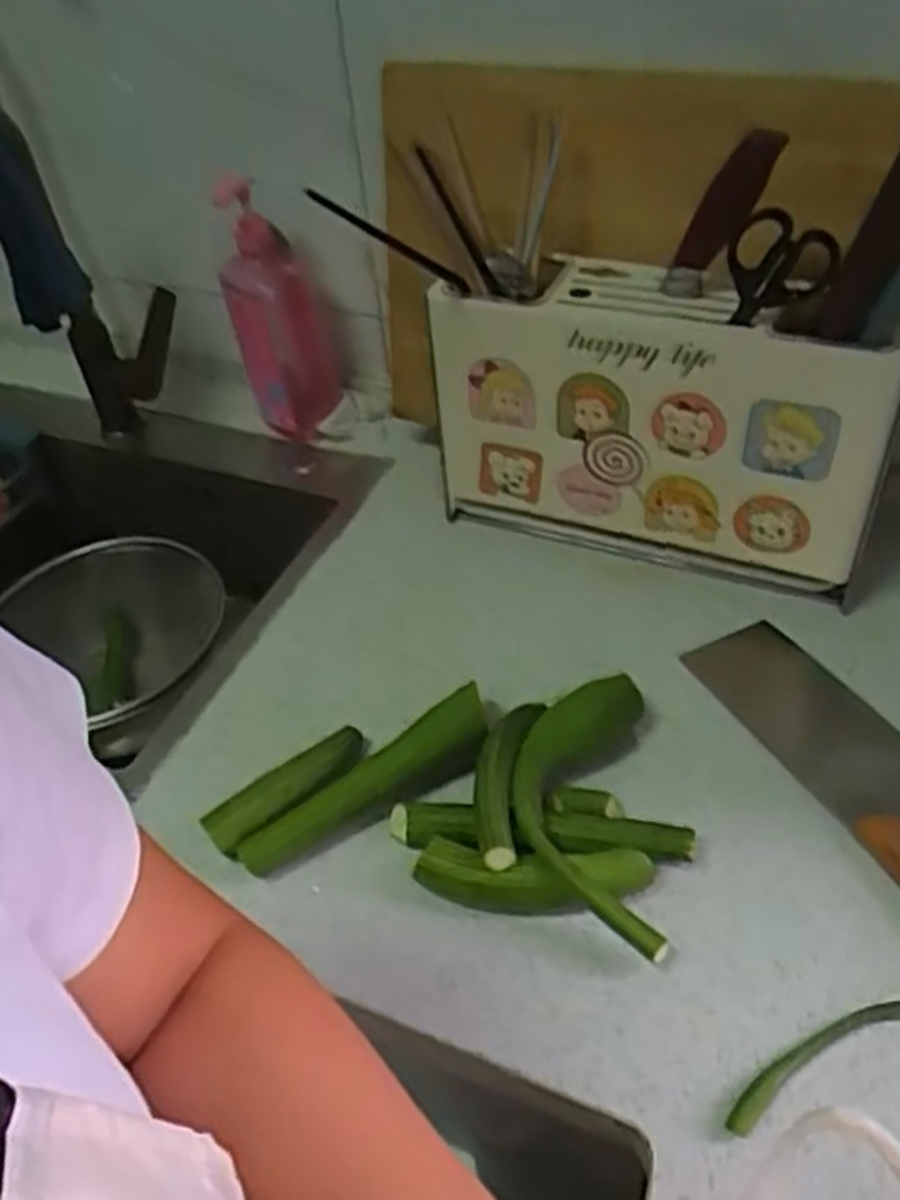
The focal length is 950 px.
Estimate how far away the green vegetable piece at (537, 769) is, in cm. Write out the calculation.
Endpoints: (624, 674), (651, 962)
Real size ≈ 19.6 cm
Size in the image = √((651 - 624)² + (962 - 674)²) = 289 px
Depth = focal length · real size / size in the image = 950 · 19.6 / 289 = 64.4 cm
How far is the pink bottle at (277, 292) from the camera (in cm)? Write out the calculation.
Endpoints: (233, 174), (313, 435)
Real size ≈ 27.2 cm
Size in the image = √((313 - 233)² + (435 - 174)²) = 273 px
Depth = focal length · real size / size in the image = 950 · 27.2 / 273 = 94.7 cm
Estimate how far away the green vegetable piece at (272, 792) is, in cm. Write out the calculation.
Endpoints: (212, 842), (358, 729)
Real size ≈ 13.1 cm
Size in the image = √((358 - 212)² + (842 - 729)²) = 185 px
Depth = focal length · real size / size in the image = 950 · 13.1 / 185 = 67.3 cm
